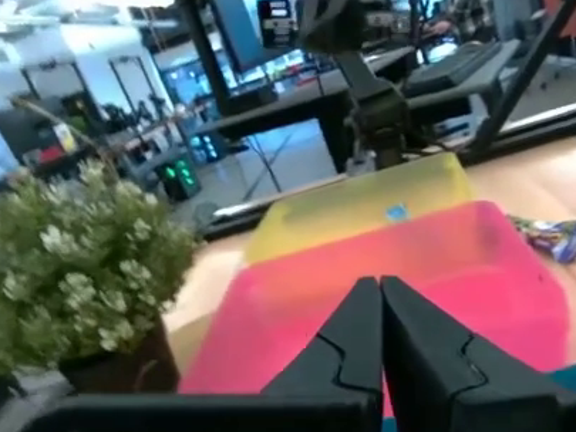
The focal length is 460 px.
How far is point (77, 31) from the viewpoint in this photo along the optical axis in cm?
458.4

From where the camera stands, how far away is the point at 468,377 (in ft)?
0.193

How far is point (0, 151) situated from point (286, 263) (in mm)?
4286

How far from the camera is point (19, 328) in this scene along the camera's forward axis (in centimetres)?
34.3

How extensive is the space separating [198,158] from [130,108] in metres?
0.815

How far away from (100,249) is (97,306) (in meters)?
0.044

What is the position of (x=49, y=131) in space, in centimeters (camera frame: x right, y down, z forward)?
(-207.2, -74.1, 420.9)

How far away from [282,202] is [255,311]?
0.798ft

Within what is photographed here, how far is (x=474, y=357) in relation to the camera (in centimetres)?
6.4

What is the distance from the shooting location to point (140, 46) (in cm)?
476.3

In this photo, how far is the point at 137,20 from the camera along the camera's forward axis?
185.80 inches

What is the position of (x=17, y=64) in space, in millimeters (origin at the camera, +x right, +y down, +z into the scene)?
(-2452, -1385, 4411)

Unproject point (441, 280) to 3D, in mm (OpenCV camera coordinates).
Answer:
(151, 63, 439)

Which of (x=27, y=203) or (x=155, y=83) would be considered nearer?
(x=27, y=203)

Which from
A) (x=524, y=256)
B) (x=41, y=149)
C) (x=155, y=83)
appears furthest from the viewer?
(x=155, y=83)

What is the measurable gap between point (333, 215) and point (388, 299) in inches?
21.91

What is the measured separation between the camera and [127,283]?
0.353m

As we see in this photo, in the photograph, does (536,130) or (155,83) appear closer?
(536,130)

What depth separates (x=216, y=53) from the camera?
131.1cm

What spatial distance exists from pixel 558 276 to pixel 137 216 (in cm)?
36.1

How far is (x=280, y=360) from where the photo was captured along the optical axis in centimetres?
42.5

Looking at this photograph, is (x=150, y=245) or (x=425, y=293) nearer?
(x=150, y=245)

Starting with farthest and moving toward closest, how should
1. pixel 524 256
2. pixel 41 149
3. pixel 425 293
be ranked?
pixel 41 149, pixel 425 293, pixel 524 256
